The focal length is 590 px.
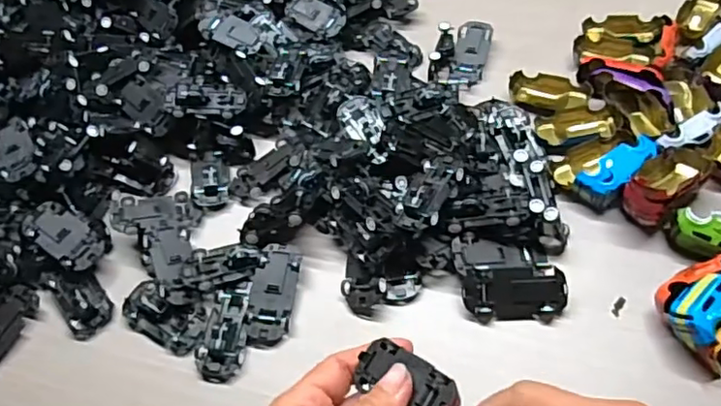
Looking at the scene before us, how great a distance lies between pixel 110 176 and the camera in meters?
0.490

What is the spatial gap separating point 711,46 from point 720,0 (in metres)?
0.078

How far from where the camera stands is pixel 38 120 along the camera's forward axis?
0.494m

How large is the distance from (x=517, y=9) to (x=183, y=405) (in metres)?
0.429

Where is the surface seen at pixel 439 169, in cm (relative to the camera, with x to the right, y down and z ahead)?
(5.5, -2.5, 40.8)

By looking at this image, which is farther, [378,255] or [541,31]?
[541,31]

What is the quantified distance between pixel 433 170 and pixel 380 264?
7.4 centimetres

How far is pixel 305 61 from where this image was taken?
1.646 feet

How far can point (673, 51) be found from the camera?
46.7 centimetres

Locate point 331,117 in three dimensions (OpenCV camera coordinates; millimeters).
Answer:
(-23, -72, 484)

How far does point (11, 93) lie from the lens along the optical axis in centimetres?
50.3

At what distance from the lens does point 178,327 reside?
1.358ft

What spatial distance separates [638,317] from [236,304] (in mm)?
261

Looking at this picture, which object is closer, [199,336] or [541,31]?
[199,336]

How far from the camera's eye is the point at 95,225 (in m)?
0.464

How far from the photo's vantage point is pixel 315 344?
0.400 metres

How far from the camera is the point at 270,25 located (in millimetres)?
532

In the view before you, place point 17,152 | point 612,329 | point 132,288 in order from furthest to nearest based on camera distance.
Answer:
point 17,152 → point 132,288 → point 612,329

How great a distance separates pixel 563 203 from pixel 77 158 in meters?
0.373

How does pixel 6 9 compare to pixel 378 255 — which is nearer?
pixel 378 255

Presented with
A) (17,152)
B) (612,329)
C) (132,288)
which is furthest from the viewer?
(17,152)

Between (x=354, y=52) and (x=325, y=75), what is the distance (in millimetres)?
63

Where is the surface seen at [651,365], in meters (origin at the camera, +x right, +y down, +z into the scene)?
(0.174, 0.095, 0.363)
